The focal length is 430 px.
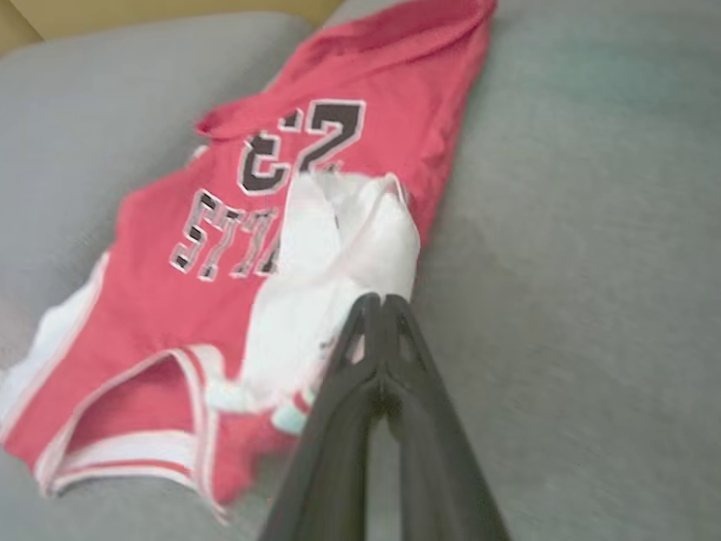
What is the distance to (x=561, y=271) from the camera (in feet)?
0.69

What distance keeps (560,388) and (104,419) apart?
243 millimetres

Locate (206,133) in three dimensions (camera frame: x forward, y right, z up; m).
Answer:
(0.424, -0.151, 0.135)

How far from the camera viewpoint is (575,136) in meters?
0.26

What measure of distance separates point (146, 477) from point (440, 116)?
26.7 centimetres

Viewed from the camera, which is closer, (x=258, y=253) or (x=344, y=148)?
(x=258, y=253)

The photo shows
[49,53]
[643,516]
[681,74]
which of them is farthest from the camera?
[49,53]

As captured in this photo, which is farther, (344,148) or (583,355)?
(344,148)

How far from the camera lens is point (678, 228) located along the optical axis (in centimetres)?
21.0

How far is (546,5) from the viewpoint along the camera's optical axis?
353 mm

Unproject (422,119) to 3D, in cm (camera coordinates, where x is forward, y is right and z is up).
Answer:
(29.3, 4.4, 10.5)

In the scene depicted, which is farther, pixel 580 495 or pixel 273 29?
pixel 273 29

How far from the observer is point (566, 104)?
10.78 inches

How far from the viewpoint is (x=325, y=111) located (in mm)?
325

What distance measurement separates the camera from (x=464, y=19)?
33.4cm

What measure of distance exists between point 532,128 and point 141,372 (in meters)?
0.28

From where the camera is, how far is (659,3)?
0.32m

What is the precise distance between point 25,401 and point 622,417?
35.4 centimetres

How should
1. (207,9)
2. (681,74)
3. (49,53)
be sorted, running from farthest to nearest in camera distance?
(49,53), (207,9), (681,74)

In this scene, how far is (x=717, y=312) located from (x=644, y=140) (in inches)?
4.52

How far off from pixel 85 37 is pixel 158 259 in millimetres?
923

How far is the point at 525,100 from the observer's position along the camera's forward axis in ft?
0.94

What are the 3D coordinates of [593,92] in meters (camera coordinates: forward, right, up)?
(0.276, 0.156, 0.120)
